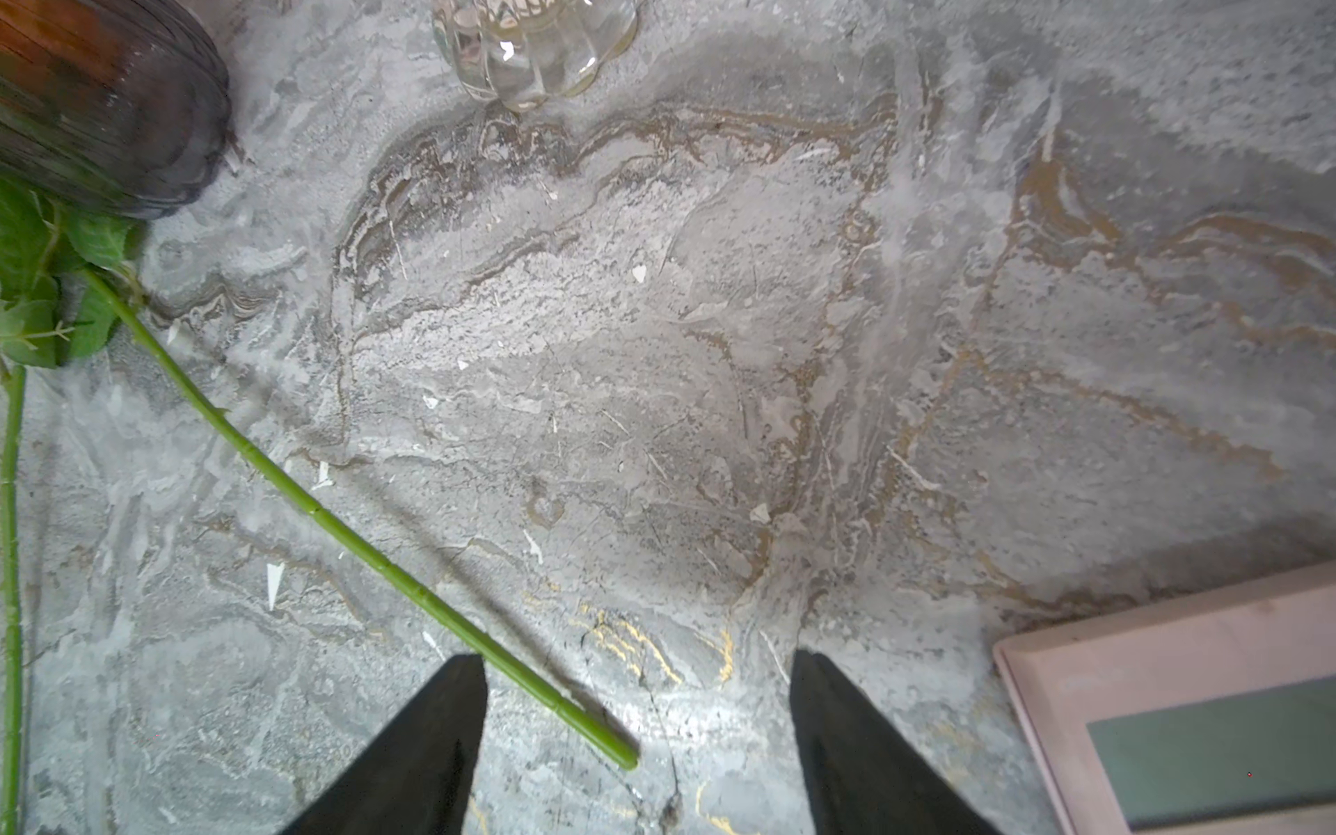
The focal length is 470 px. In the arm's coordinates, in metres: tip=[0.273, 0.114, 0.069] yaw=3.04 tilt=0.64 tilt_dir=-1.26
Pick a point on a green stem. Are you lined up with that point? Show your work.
Green stem: at (609, 743)
Where the gripper would land, going straight down: (697, 600)
Gap right in the image ≈ -0.028 m
Gap up in the image ≈ -0.043 m
Image right, in the arm's axes = (cos(yaw), sin(yaw)) = (cos(3.04), sin(3.04)) = (-0.995, 0.101)
Image up, in the arm's axes = (-sin(yaw), cos(yaw)) = (-0.101, -0.995)
Move = gap right × image right + gap up × image up = -0.028 × (-0.995, 0.101) + (-0.043) × (-0.101, -0.995) = (0.032, 0.040) m
Goal = tip + move = (0.273, 0.114) + (0.032, 0.040) = (0.305, 0.154) m
Length of the move = √(0.032² + 0.040²) = 0.051 m
Lined up (within 0.02 m)? 0.051 ≥ 0.02, so no
